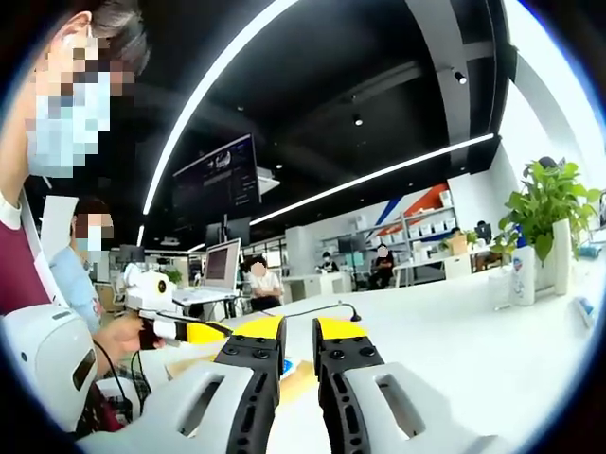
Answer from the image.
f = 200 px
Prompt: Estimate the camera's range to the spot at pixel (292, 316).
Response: 2.6 feet

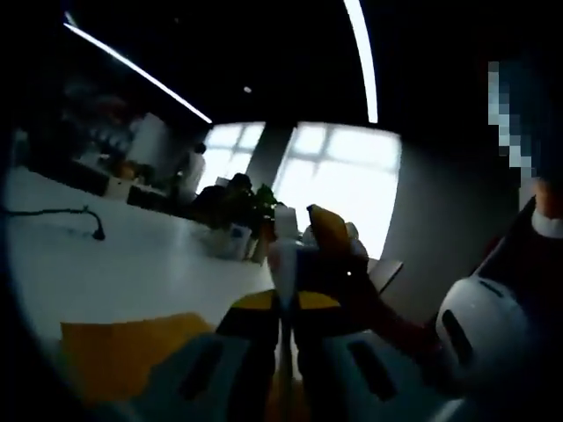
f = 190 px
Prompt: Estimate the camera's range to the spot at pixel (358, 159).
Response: 8.8 feet

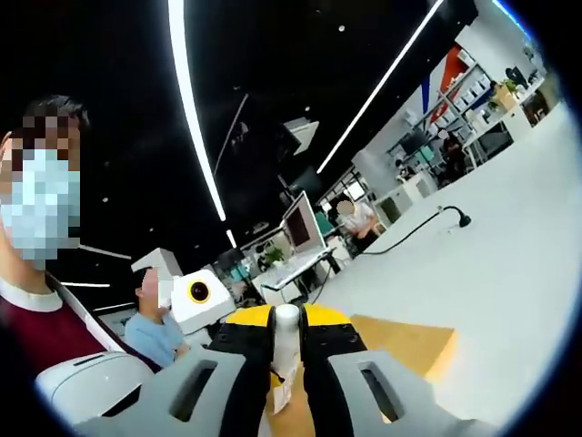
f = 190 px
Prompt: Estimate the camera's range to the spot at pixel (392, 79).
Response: 11.6 feet

